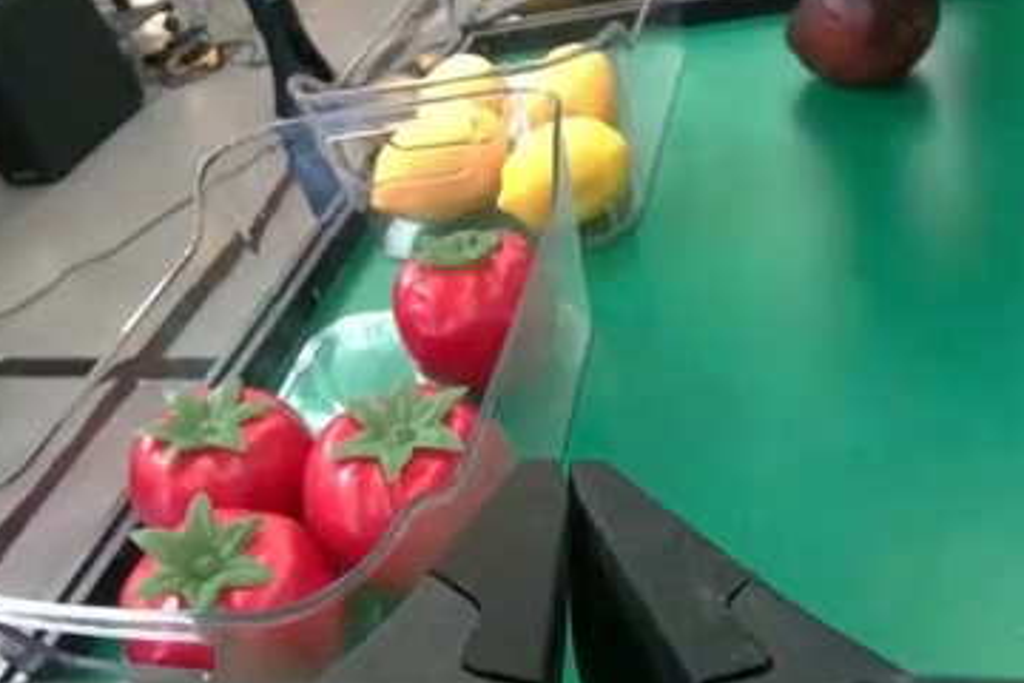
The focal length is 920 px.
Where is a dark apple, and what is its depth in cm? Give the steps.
Location: (868, 12)
Edge pixels: (792, 22), (937, 22)
Span in the image = 937 - 792 = 145 px
Actual span ≈ 7.3 cm
Depth = focal length · actual span / span in the image = 920 · 7.3 / 145 = 46.3 cm
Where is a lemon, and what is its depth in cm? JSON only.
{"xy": [598, 152], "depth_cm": 45.4}
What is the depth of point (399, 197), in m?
0.486
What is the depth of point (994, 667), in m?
0.253
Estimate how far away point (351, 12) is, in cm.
355.3
